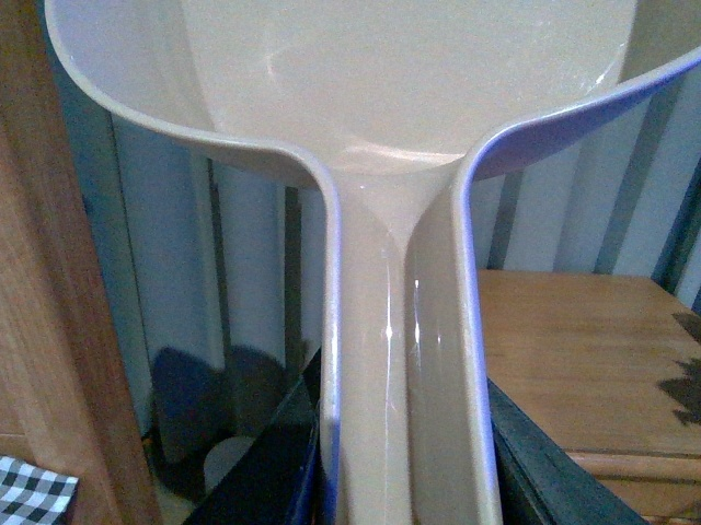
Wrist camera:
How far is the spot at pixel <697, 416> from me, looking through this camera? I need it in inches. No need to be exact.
19 inches or so.
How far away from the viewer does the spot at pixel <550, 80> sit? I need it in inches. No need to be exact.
Its depth is about 6 inches.
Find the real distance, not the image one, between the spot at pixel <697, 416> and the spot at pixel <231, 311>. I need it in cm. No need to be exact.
I'd say 70 centimeters.
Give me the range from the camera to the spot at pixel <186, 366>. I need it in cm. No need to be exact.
It's roughly 88 centimeters from the lens.
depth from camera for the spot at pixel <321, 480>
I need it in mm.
About 72 millimeters.
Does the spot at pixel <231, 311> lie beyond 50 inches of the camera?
Nope
